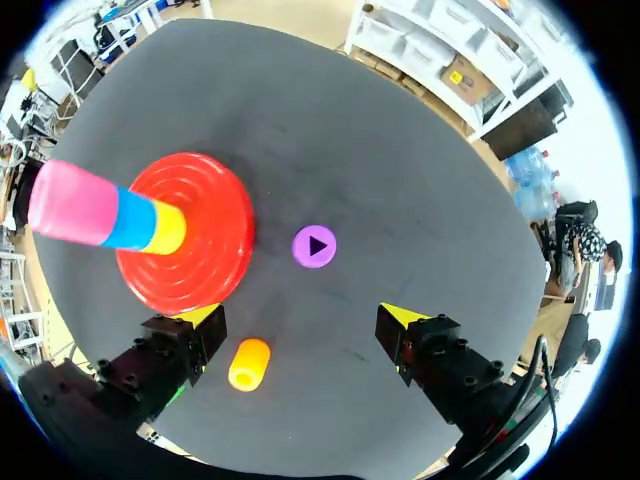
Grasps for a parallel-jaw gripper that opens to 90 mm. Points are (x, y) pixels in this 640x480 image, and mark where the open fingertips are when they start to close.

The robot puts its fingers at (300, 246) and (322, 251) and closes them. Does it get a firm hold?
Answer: No

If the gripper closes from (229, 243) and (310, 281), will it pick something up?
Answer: No

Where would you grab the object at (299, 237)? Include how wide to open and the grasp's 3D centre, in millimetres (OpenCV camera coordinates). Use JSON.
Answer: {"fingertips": [[296, 222], [326, 274]], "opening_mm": 52, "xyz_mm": [3, 12, 182]}

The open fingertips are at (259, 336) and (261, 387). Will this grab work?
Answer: Yes

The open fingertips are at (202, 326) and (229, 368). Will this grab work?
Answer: No

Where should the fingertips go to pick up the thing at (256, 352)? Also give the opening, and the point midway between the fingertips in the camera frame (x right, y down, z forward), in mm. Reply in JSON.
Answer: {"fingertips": [[226, 350], [276, 371]], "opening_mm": 50, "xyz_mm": [-53, 118, 165]}

